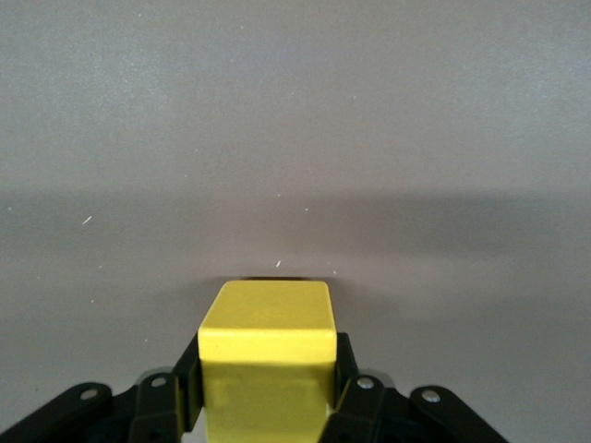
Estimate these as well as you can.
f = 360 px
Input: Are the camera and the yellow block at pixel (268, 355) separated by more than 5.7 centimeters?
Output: yes
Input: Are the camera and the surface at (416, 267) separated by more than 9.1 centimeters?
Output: yes
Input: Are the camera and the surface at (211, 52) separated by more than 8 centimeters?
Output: yes
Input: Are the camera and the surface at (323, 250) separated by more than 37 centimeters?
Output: no
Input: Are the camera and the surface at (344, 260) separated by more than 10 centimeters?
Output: yes
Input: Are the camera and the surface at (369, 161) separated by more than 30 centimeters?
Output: no
